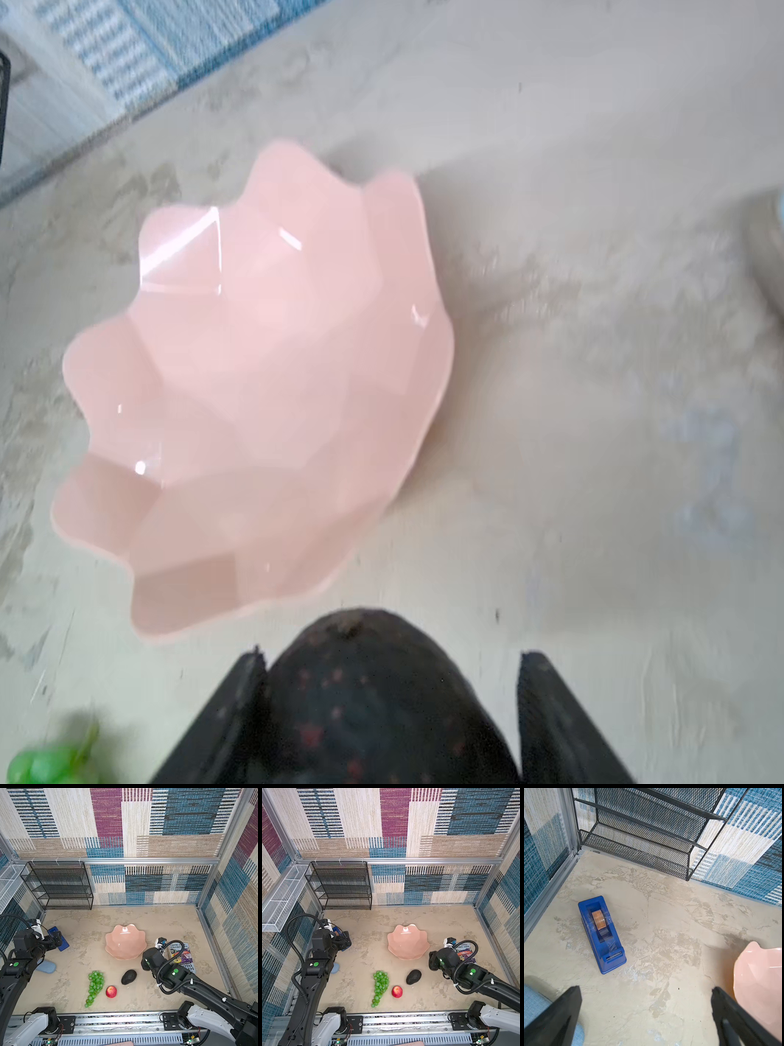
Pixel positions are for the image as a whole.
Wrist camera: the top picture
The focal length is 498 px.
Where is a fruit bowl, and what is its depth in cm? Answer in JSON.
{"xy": [258, 369], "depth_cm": 33.7}
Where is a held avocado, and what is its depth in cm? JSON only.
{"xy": [365, 706], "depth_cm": 7.3}
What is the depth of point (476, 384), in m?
0.27
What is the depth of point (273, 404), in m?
0.32
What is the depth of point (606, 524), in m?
0.23
